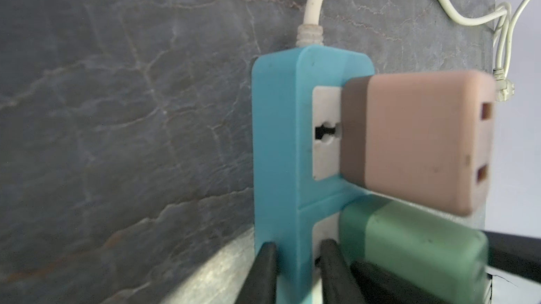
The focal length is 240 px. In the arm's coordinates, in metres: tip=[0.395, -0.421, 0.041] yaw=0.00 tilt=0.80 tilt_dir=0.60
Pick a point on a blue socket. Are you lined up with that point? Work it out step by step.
Blue socket: at (277, 147)
Spot straight below the gripper: (292, 257)
Error right in the picture ≈ -0.007 m
Error up in the picture ≈ 0.042 m
Picture right, in the arm's axes = (cos(yaw), sin(yaw)) = (cos(0.00), sin(0.00)) = (1.000, 0.000)
Picture up, in the arm's axes = (-sin(yaw), cos(yaw)) = (0.000, 1.000)
Move = error right × picture right + error up × picture up = -0.007 × (1.000, 0.000) + 0.042 × (0.000, 1.000) = (-0.007, 0.042) m
Goal = tip + move = (0.395, -0.421) + (-0.007, 0.042) = (0.388, -0.379) m
Length of the move = √((-0.007)² + 0.042²) = 0.043 m
Lined up (within 0.02 m)? 0.043 ≥ 0.02, so no
